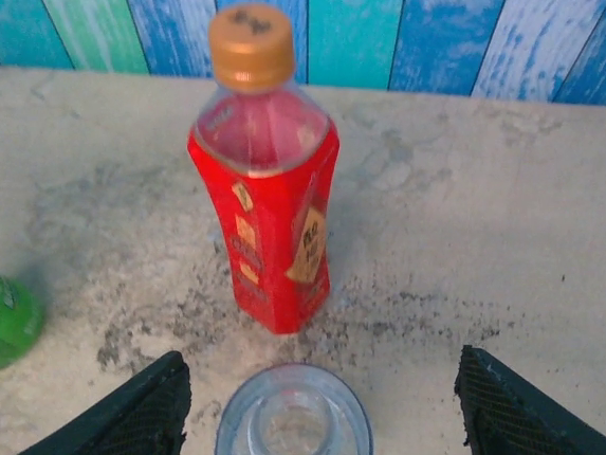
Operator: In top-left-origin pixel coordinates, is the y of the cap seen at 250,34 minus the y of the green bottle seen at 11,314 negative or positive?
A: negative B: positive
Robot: A
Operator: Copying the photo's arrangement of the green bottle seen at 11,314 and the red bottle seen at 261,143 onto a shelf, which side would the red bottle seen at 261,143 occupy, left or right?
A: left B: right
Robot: B
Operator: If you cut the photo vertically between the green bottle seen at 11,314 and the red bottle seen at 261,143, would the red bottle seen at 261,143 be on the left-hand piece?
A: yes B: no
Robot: B
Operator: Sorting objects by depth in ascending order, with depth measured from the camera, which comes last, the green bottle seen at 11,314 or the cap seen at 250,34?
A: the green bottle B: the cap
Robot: A
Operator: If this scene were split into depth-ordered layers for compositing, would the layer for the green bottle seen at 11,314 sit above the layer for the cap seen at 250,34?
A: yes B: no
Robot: B
